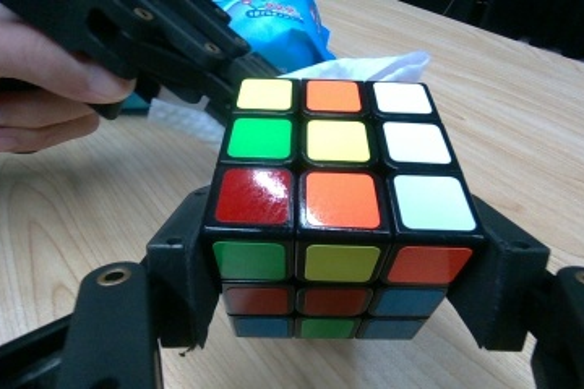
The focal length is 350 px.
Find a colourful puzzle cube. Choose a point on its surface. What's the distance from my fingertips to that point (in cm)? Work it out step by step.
Where the fingertips would meet: pixel (320, 221), depth: about 11.2 cm
Colourful puzzle cube: pixel (343, 230), depth: about 7.1 cm
Forward = object depth - fingertip depth = 7.1 - 11.2 = -4.1 cm
Right of the fingertips: about 0.1 cm
Down from the fingertips: about -0.1 cm
Total distance = sqrt(forward^2 + right^2 + down^2) = sqrt((-4.1)^2 + 0.1^2 + (-0.1)^2) = 4.1 cm
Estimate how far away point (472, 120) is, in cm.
27.0
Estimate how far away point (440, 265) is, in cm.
7.7
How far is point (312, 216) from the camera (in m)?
0.073
